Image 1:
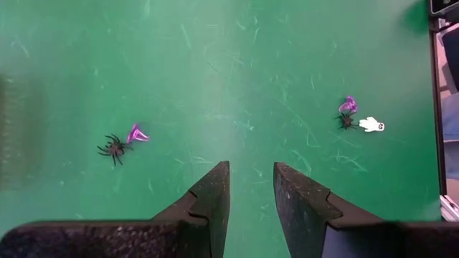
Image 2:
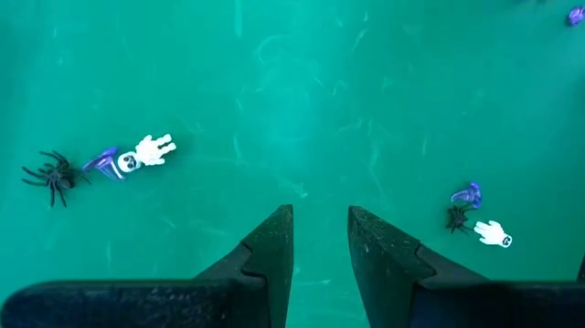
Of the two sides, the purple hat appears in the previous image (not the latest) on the left.
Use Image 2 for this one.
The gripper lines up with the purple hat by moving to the right.
